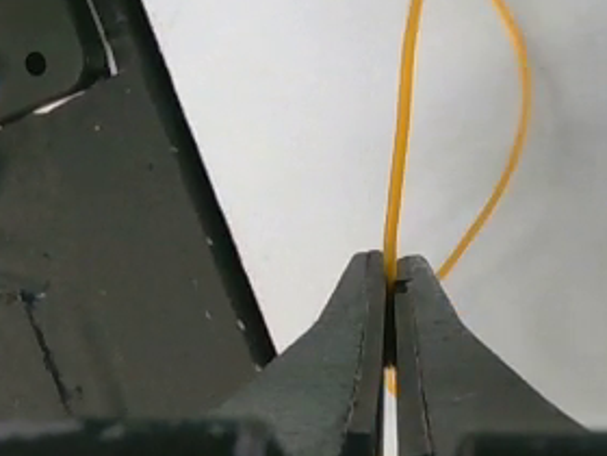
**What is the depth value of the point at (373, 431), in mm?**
The camera is 80 millimetres from the point at (373, 431).

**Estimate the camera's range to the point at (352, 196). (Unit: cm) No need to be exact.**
Approximately 22 centimetres.

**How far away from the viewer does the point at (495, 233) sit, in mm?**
The camera is 215 millimetres from the point at (495, 233).

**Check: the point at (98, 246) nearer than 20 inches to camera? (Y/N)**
Y

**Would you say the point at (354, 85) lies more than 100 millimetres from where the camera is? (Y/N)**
Y

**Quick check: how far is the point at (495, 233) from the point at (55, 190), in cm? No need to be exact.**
Around 12 centimetres, point to point.

